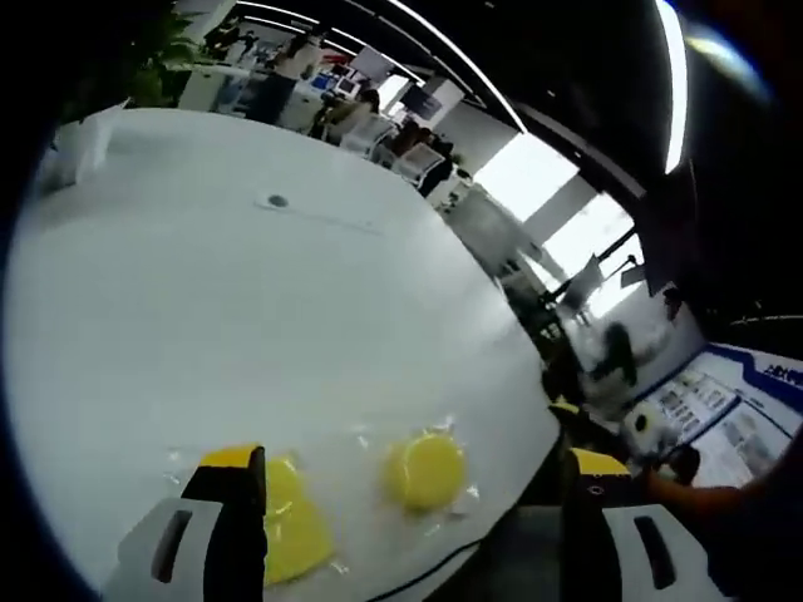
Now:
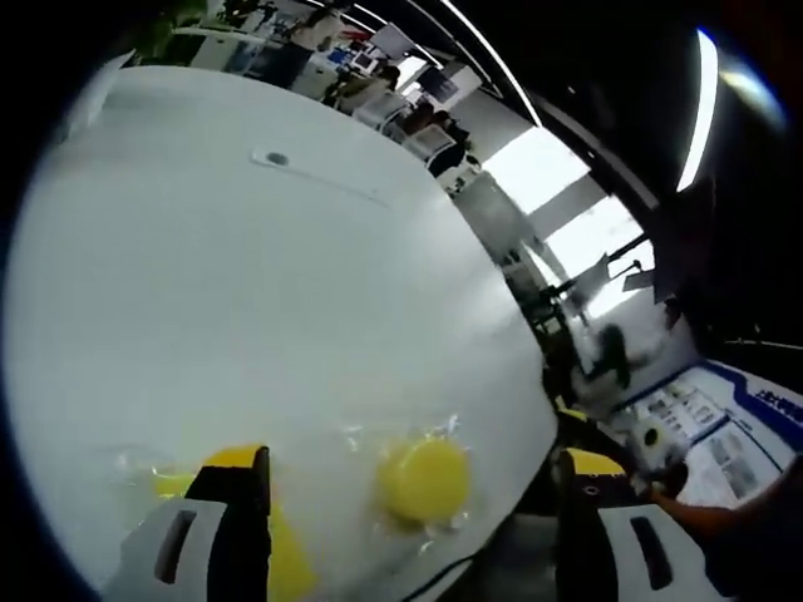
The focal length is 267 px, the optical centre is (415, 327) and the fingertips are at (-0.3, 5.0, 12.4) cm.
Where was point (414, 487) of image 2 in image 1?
[415, 478]
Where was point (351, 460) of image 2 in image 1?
[363, 457]
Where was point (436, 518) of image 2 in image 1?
[439, 506]
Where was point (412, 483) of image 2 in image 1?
[413, 475]
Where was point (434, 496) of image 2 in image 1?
[434, 486]
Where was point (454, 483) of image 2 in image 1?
[453, 474]
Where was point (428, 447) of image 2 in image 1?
[426, 442]
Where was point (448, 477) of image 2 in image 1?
[446, 467]
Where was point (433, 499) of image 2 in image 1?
[434, 489]
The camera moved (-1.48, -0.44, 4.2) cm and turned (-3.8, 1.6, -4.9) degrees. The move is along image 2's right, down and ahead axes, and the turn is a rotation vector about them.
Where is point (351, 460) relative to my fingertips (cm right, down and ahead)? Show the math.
Same point in image 1: (363, 457)
Lens distortion: significant, but it mostly cancels in the depth
Corrected for the turn = (363, 457) rotated by (3.8, -1.6, 4.9) degrees = (347, 431)
Shift in y = 431 - 460 = -29 px
Pixels from centre = 431 - 327 = 104 px
Depth = (focal length * move down - pixels from centre * move ahead) / shift = (267 * (-0.44) - 104 * 4.2) / (-29) = (-117.48 - 436.8) / (-29) = -554.28 / (-29) = 19.1 cm
Right of the camera ~ -5.1 cm
Down from the camera ~ 10.7 cm
Offset = (right, down, depth) - fingertips = (-5.1, 10.7, 19.1) - (-0.3, 5.0, 12.4) = (-4.8, 5.7, 6.7) cm
Is that point where the fingertips would close? no
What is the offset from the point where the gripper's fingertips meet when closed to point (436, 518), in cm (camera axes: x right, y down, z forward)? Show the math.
Same point in image 1: (439, 506)
Lens distortion: too large to triangulate
Estimated depth ~ 17.2 cm
Right of the camera ~ 1.6 cm
Down from the camera ~ 15.2 cm
Offset = (right, down, depth) - fingertips = (1.6, 15.2, 17.2) - (-0.3, 5.0, 12.4) = (1.9, 10.2, 4.8) cm
Is that point where the fingertips would close? no
